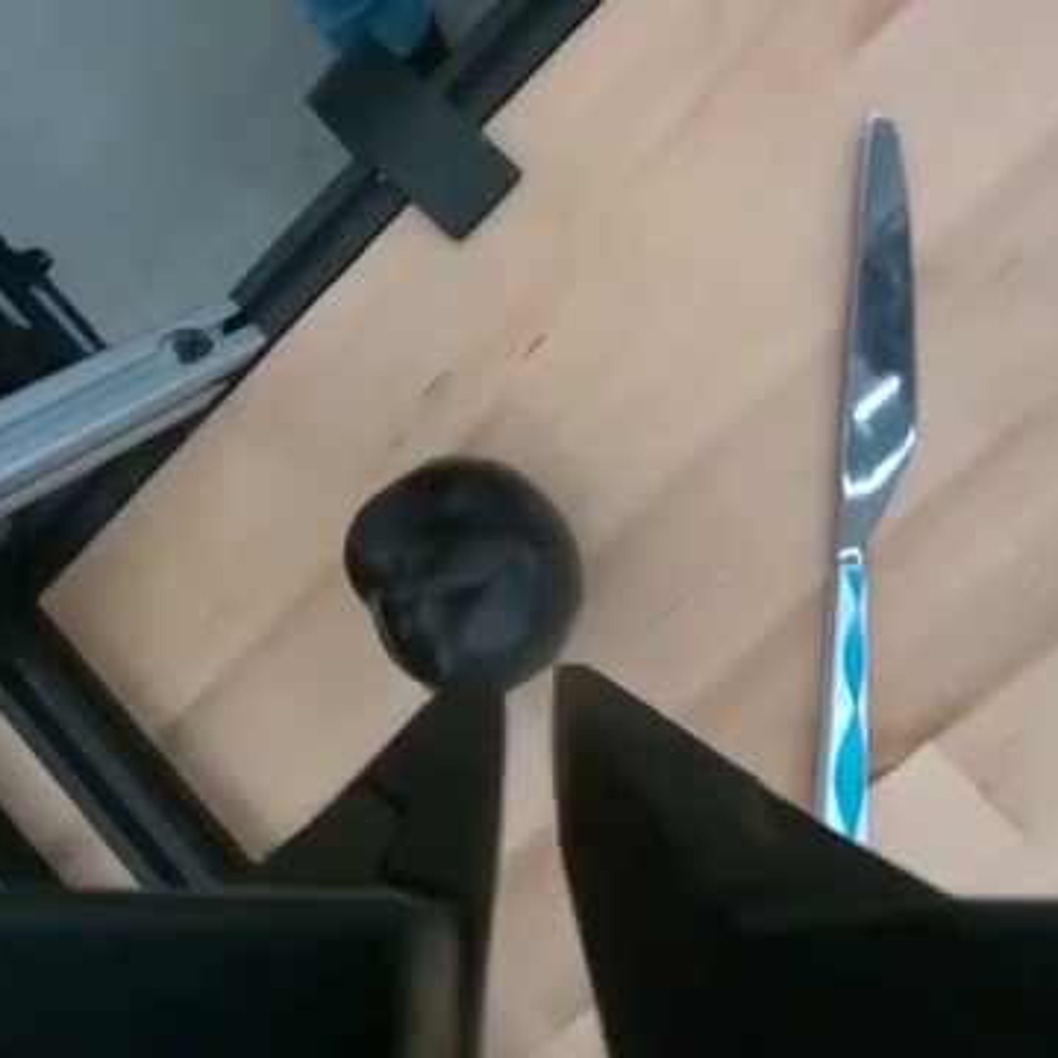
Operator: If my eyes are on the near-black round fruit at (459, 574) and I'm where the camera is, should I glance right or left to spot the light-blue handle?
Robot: right
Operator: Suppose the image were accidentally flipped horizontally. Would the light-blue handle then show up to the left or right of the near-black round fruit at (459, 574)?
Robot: left
